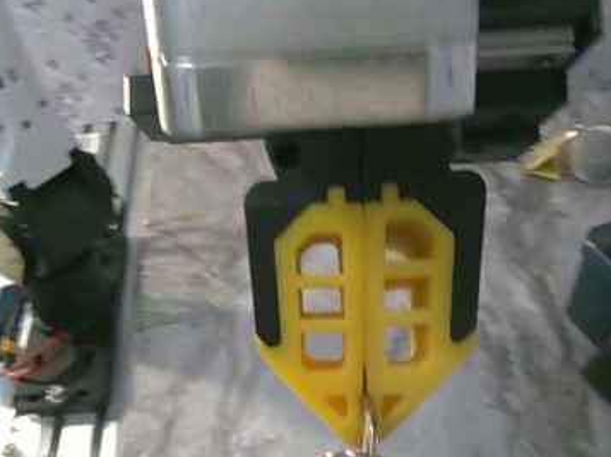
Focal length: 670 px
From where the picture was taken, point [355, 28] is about 3.5 inches away.
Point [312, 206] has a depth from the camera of 5.8 inches.
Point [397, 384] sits 6.1 inches from the camera.
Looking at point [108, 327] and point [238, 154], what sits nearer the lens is point [108, 327].
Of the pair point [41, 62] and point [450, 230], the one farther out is point [41, 62].
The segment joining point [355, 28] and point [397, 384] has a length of 3.6 inches.
